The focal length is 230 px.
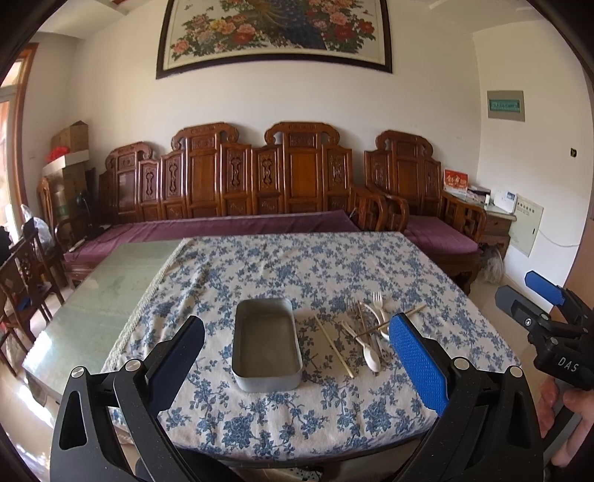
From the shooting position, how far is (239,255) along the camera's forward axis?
79.7 centimetres

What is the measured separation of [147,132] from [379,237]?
1804mm

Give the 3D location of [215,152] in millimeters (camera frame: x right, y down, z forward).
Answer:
(-567, -699, 1427)

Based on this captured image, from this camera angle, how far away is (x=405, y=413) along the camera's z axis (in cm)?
29.3

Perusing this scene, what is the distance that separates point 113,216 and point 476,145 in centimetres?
335.7

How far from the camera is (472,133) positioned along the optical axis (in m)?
1.45

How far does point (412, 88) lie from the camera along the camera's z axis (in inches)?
51.37

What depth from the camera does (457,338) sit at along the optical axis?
17.02 inches

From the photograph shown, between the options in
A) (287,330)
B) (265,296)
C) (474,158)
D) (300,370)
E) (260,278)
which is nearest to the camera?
(300,370)

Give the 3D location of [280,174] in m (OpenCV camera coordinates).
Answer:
(-0.114, -0.536, 1.505)

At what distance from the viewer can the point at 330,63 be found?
1.23m

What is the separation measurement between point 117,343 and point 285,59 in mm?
1814

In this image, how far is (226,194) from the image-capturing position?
4.946ft

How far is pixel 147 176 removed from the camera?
1422 mm

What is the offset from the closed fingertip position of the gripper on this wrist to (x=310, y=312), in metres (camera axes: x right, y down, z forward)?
(0.033, 0.114, 0.418)

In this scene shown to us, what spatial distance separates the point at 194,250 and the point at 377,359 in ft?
2.43

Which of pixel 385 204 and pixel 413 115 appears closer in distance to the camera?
pixel 385 204

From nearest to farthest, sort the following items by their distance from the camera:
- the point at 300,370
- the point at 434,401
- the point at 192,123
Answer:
the point at 434,401, the point at 300,370, the point at 192,123

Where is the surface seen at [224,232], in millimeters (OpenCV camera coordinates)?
(-419, -117, 1278)

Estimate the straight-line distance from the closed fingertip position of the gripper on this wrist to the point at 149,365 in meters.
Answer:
0.09

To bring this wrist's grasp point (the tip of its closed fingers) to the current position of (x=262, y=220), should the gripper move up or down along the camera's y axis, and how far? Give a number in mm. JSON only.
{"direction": "up", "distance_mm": 234}

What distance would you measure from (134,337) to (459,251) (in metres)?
1.54

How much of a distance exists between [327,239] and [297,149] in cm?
85.9

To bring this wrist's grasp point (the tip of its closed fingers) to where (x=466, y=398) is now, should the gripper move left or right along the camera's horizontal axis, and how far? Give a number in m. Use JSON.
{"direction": "right", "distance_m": 0.056}

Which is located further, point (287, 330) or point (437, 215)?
point (437, 215)

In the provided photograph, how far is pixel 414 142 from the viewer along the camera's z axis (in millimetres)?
1472
